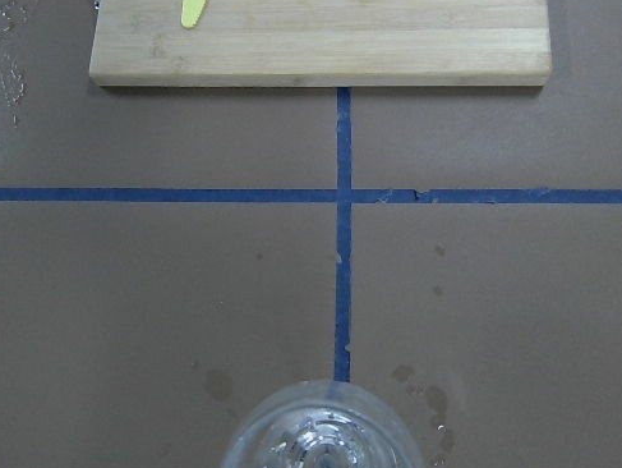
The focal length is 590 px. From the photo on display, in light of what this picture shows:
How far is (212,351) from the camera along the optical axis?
38.7 cm

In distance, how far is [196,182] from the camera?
1.375 feet

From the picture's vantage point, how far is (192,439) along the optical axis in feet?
1.225

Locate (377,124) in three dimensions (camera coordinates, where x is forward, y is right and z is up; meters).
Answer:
(0.422, 0.047, 0.078)

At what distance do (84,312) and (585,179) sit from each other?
35.1 cm

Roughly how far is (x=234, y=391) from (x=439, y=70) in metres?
0.258

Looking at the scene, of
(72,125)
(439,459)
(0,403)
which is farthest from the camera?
(72,125)

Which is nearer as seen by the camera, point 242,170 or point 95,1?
point 242,170

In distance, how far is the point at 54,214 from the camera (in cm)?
42.0

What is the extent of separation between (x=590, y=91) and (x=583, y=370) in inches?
7.59

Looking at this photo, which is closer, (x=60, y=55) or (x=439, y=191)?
(x=439, y=191)

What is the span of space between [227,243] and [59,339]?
0.130m

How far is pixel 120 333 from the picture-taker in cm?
39.4

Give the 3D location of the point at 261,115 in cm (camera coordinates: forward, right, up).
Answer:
(43.0, -3.6, 8.6)

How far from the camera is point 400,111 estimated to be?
42.4 centimetres

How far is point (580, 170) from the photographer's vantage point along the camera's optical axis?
1.327ft

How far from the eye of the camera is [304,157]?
0.419 meters

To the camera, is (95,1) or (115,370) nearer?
(115,370)

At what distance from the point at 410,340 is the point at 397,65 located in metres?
0.189

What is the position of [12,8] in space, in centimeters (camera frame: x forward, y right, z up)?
(46.8, -24.1, 18.2)

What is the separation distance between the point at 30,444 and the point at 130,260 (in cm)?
13.4

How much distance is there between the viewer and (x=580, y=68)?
42.4 centimetres

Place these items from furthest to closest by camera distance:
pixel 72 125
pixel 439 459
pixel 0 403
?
1. pixel 72 125
2. pixel 0 403
3. pixel 439 459
